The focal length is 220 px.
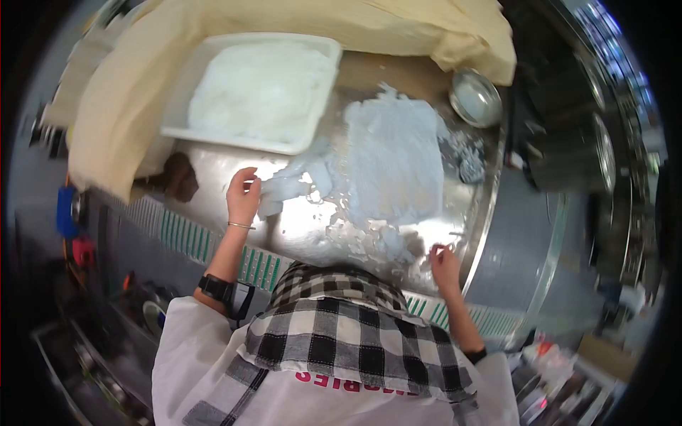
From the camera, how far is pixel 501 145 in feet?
1.507

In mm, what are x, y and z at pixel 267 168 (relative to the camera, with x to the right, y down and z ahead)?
(-166, -103, 472)

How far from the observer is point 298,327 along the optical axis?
0.189 metres

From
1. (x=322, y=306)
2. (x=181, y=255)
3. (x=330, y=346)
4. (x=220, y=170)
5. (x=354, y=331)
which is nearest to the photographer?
(x=330, y=346)

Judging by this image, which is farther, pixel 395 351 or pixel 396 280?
pixel 396 280

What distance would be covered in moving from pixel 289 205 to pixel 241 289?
0.238m

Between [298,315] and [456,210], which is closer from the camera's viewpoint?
[298,315]

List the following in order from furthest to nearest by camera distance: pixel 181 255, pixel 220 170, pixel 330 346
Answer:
pixel 181 255
pixel 220 170
pixel 330 346

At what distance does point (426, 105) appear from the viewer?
19.41 inches

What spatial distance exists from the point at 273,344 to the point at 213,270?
210mm

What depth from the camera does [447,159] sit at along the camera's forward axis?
1.665 feet

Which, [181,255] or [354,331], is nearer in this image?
[354,331]

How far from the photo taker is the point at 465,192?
0.512 meters

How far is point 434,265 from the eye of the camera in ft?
1.367

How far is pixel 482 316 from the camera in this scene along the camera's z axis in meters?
1.304

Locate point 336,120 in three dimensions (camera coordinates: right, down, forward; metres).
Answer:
(-0.010, -0.226, 0.495)

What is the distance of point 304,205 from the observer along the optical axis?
500 mm

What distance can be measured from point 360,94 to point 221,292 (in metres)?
0.553

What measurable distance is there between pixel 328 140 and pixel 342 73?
0.211 metres

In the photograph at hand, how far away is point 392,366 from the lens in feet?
0.534

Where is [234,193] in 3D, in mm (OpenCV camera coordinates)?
(-189, -36, 355)

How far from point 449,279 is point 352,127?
397mm

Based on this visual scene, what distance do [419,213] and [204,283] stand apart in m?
0.477
